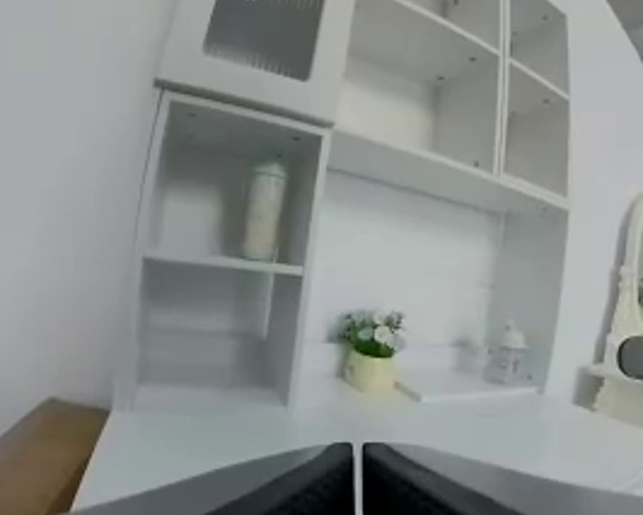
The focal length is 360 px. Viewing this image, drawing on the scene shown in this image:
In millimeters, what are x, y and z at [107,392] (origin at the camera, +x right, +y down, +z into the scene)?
(-460, 284, 703)

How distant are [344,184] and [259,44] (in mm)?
396

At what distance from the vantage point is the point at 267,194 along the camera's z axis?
0.680 meters

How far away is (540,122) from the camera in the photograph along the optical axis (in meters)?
0.936

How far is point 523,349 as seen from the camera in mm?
861

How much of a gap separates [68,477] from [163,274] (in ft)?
1.393

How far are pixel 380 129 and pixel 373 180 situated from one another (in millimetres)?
140

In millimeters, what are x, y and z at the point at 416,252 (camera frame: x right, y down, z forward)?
(254, -14, 949)

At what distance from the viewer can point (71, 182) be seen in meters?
0.676

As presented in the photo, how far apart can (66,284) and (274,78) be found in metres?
0.572

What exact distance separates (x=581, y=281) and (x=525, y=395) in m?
0.682

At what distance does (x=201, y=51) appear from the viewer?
20.61 inches

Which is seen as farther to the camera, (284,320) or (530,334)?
(530,334)

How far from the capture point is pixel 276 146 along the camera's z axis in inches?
27.15

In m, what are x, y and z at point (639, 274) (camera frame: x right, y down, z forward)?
(1.565, 0.076, 1.422)

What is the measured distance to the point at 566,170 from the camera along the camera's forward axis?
2.774ft

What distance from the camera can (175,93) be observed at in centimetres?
52.6

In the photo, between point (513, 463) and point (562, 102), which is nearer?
point (513, 463)

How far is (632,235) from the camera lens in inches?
51.33

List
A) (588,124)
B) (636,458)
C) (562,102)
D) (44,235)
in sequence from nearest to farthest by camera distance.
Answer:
(636,458), (44,235), (562,102), (588,124)

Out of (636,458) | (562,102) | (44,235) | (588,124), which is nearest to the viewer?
(636,458)

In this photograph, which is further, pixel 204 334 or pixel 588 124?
pixel 588 124

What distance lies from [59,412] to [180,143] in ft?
1.919
